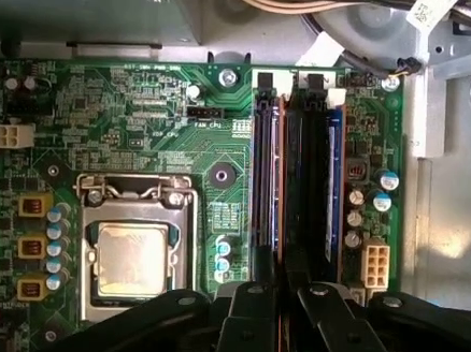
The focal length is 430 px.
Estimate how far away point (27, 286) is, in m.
0.184
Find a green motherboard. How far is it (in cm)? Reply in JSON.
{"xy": [73, 190], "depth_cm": 18.8}
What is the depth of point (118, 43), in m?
0.192
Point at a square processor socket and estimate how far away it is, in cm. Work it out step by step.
Position in the image: (132, 266)
Opposite edges: (131, 296), (133, 223)
Apparent size = √((133 − 131)² + (296 − 223)²) = 73 px
Real size ≈ 3.3 cm
Distance = focal length × real size ÷ apparent size = 430 × 3.3 ÷ 73 = 19.4 cm
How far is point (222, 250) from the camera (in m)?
0.188
